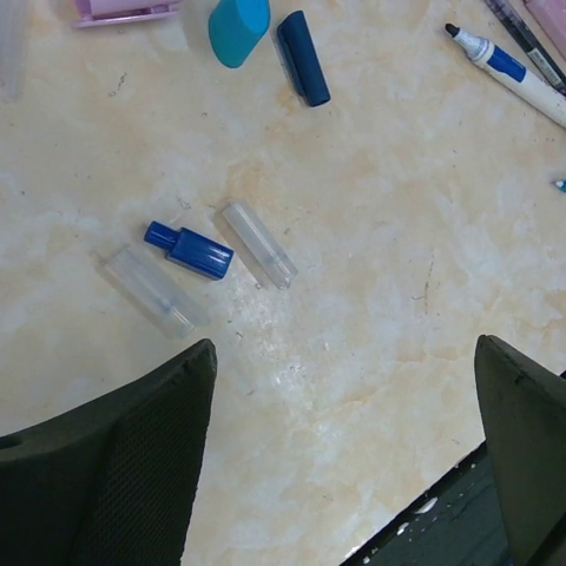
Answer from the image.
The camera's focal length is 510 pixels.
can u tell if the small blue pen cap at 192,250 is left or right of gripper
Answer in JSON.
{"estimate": "left"}
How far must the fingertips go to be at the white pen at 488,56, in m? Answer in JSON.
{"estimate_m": 0.224}
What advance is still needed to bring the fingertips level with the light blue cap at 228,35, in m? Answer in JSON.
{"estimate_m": 0.130}
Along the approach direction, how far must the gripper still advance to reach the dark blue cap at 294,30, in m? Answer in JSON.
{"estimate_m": 0.155}
